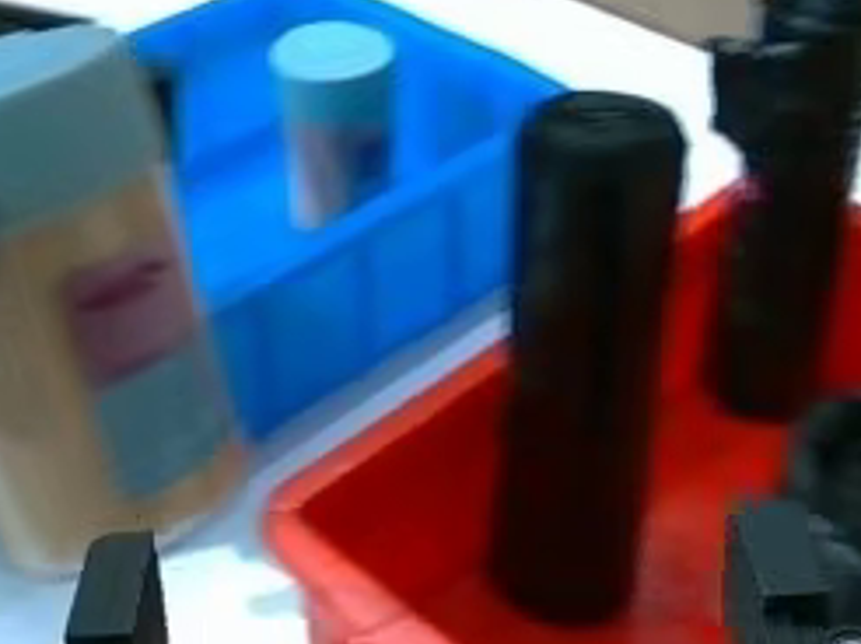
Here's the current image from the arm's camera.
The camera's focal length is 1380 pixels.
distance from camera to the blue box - 0.466 meters.
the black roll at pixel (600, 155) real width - 0.037 meters.
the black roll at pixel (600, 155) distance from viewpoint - 0.332 meters.
